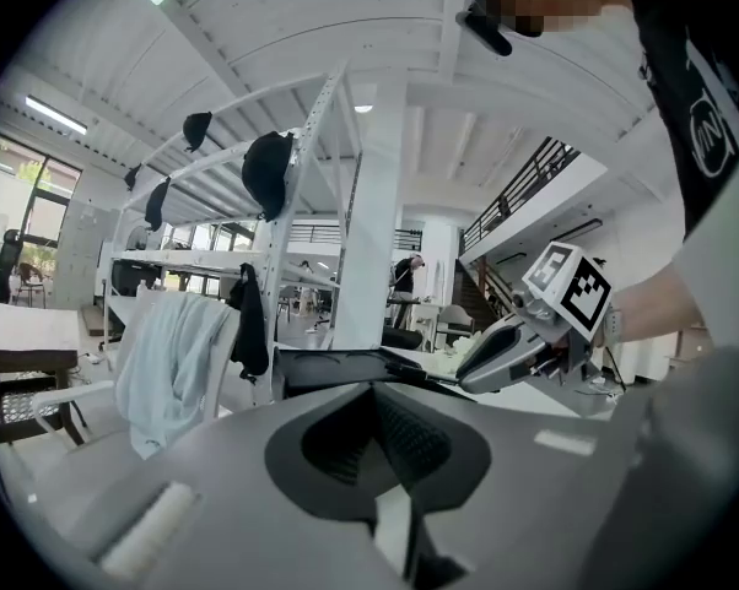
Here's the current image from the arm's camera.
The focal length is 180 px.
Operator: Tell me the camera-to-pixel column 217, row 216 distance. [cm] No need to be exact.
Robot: 114
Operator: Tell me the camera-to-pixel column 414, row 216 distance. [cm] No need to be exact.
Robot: 593
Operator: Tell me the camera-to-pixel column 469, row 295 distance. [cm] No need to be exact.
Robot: 404
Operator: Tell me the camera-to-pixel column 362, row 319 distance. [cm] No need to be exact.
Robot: 84
